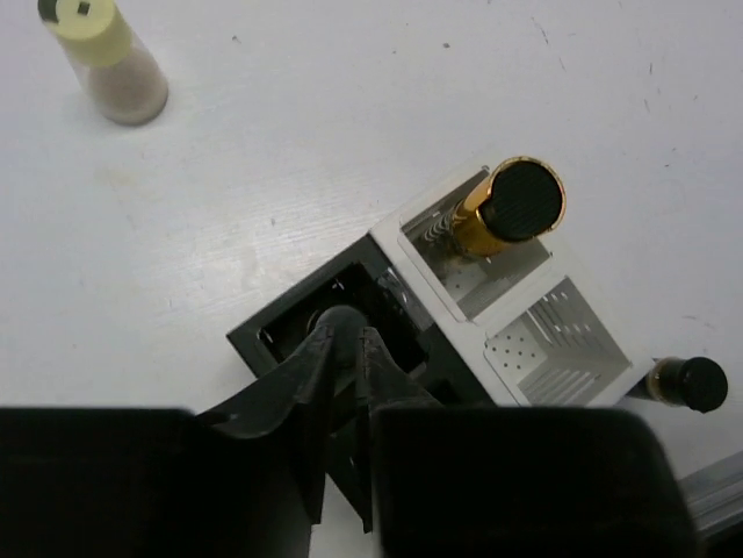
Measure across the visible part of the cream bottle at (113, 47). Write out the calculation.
Actual size: about 5.2 cm
Edge pixels: (76, 72), (134, 34)
Apparent size = sqrt((134 - 76)^2 + (72 - 34)^2) = 69 px
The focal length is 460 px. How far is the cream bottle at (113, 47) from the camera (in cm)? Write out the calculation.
Distance from the camera = focal length * actual size / apparent size = 460 * 5.2 / 69 = 34.7 cm
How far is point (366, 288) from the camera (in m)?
0.29
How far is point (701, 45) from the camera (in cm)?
50.9
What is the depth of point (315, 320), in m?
0.28
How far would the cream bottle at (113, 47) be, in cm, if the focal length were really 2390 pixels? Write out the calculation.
Distance from the camera = focal length * actual size / apparent size = 2390 * 5.2 / 69 = 180.1 cm
